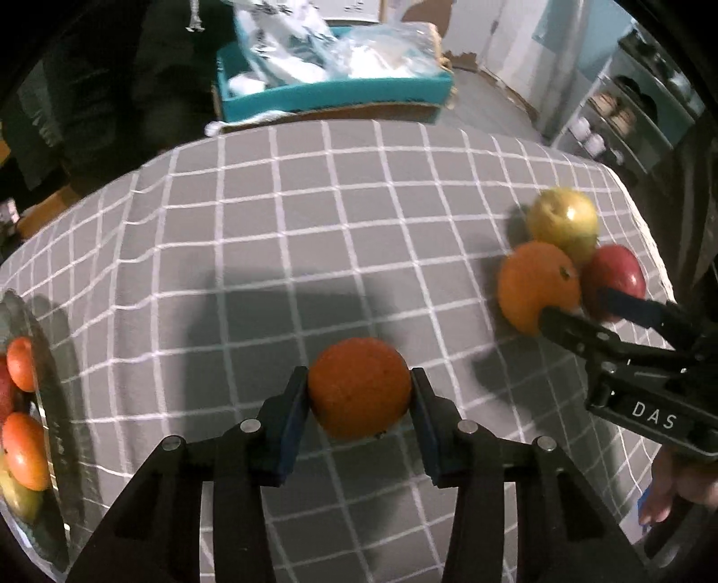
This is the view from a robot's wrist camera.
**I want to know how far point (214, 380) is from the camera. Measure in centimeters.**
12.4 cm

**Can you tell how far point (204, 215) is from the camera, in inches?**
6.0 in

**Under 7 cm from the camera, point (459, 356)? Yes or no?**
no

